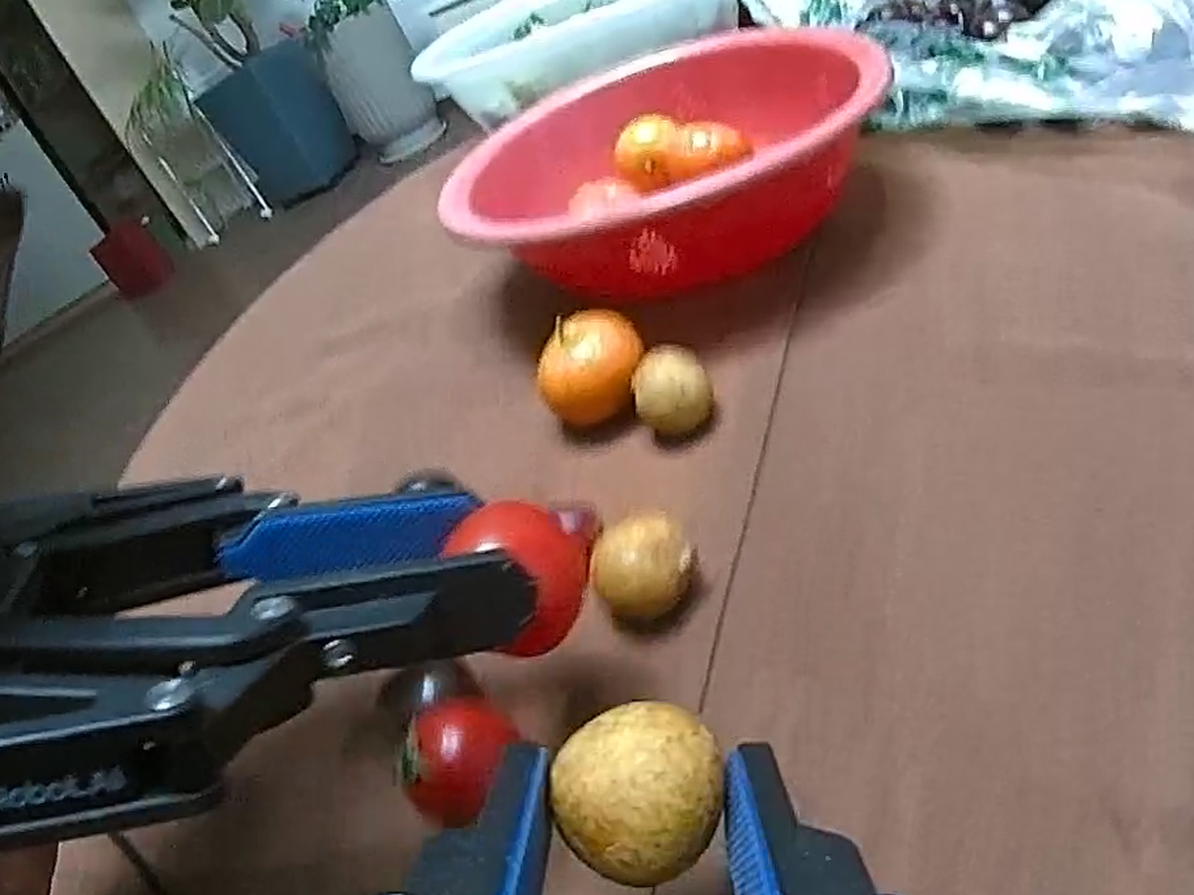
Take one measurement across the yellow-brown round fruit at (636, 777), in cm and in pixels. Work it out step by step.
True size ≈ 2.8 cm
Edges: (636, 701), (636, 887)
Size in the image = 887 - 701 = 186 px
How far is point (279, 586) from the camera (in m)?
0.129
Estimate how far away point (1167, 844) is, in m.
0.129
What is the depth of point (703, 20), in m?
0.391
